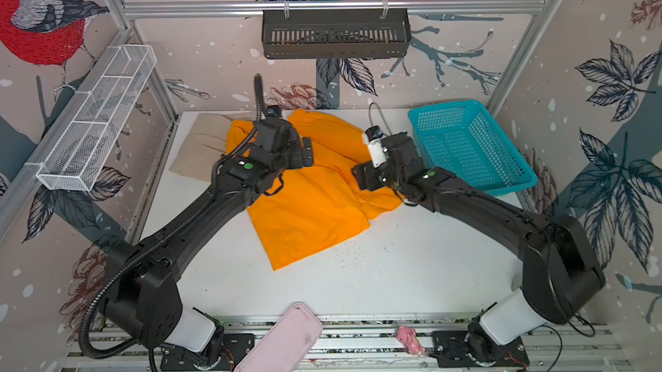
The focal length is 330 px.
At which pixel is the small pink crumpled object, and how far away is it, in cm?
(409, 336), 73.2 cm
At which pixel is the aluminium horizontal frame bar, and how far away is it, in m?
(465, 8), 0.952 m
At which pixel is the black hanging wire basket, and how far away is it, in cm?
(384, 32), 95.3 cm
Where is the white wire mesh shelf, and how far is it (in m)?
(73, 163), 0.706 m
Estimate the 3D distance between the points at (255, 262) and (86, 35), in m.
0.72
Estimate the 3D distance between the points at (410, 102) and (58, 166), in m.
1.07
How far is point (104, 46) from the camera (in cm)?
89.9
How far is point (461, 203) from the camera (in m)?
0.56
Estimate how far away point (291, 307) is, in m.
0.78
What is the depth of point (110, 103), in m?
0.83
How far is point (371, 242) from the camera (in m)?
0.92
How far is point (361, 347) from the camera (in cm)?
75.9
